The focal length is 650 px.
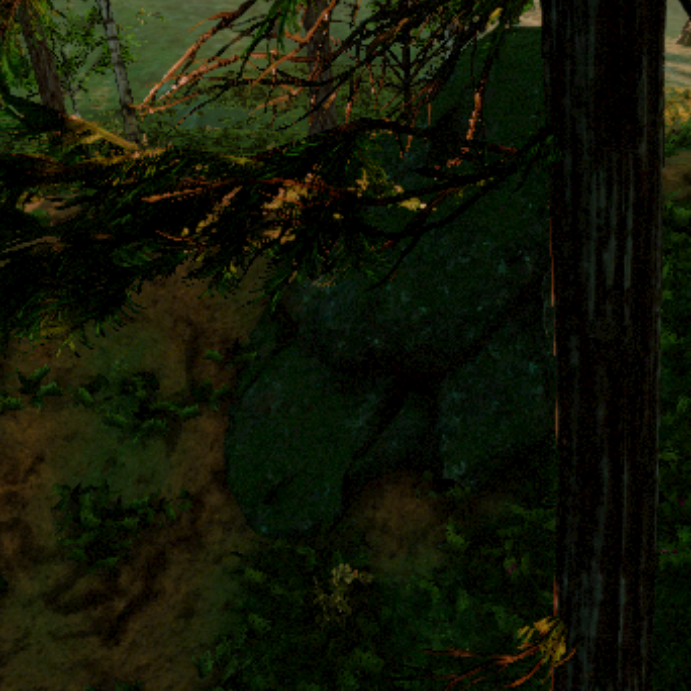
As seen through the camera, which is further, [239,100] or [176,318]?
[239,100]

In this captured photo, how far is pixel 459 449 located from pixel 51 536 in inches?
188

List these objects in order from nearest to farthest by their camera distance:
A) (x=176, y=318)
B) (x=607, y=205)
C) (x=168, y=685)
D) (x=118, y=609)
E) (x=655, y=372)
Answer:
(x=607, y=205), (x=655, y=372), (x=168, y=685), (x=118, y=609), (x=176, y=318)

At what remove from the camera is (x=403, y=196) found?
2.56 meters

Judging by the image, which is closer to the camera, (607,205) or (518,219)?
(607,205)

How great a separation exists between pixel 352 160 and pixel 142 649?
16.4ft

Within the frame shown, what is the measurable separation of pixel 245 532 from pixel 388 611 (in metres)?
1.95

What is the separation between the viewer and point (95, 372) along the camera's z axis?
8.13 meters

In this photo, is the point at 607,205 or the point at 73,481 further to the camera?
the point at 73,481

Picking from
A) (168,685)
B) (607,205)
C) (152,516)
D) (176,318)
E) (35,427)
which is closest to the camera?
(607,205)

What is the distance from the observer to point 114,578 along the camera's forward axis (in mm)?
6587

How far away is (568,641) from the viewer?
3.26 meters

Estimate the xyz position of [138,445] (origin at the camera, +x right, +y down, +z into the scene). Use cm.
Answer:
(-260, 128, 778)

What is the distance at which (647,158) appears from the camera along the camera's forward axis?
266cm

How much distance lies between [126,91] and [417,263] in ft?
28.8

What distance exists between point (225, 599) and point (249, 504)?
117cm

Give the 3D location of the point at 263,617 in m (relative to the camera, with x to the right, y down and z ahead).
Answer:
(-0.78, 2.61, 5.82)

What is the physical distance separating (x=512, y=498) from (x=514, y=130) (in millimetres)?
4029

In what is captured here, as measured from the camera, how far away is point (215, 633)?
5.78m

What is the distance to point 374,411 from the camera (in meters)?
7.23

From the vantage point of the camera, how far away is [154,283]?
347 inches

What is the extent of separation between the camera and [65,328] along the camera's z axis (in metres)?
2.36

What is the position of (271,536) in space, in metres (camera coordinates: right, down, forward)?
(-0.80, 2.08, 6.71)
